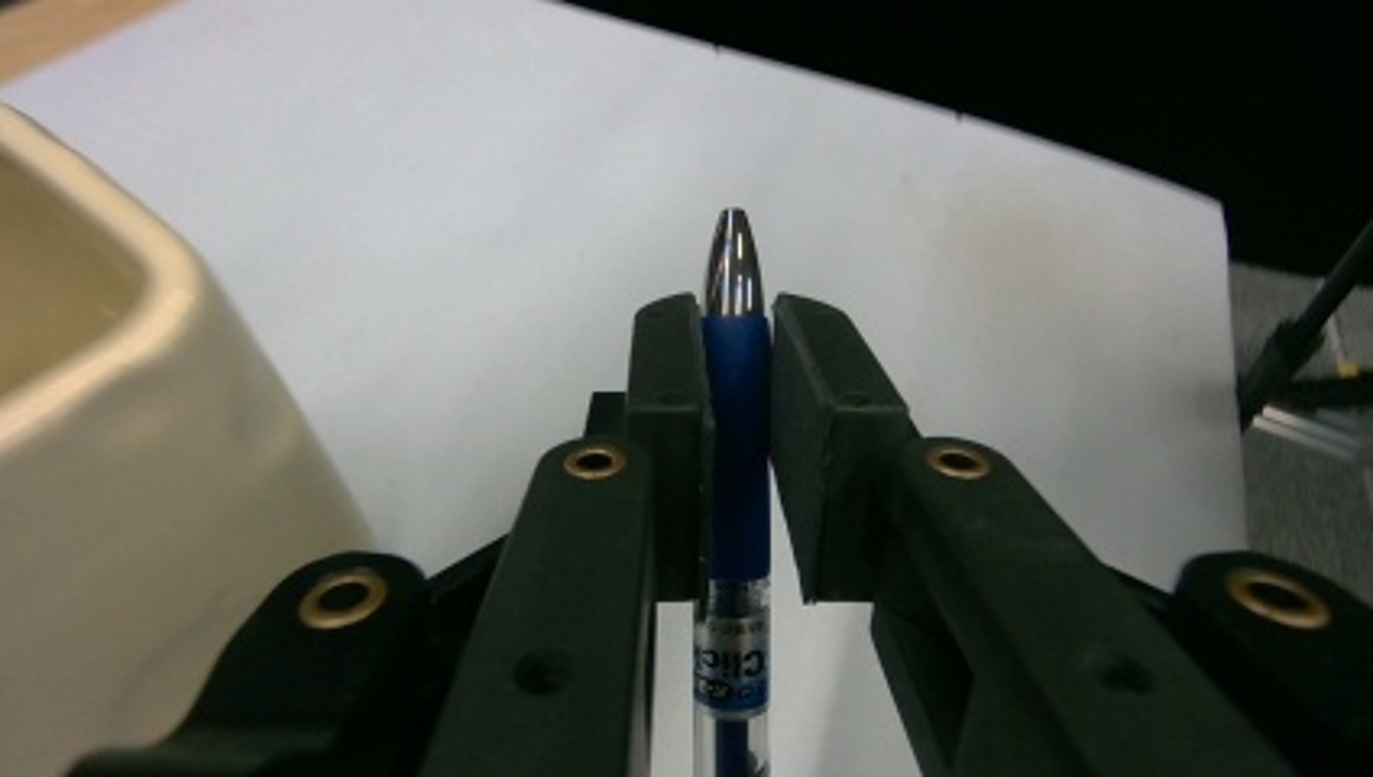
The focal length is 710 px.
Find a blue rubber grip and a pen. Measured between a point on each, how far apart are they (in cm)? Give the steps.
Blue rubber grip: pixel (736, 335), depth: about 9.9 cm
Pen: pixel (730, 655), depth: about 9.8 cm
Gap in the image plane: about 4.5 cm
Depth gap = 9.9 - 9.8 = 0.1 cm
Straight-line distance = sqrt(gap in the image plane^2 + depth gap^2) = sqrt(4.5^2 + 0.1^2) = 4.5 cm
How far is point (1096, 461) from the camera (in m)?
0.23
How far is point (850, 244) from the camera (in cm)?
27.5
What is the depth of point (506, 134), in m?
0.30
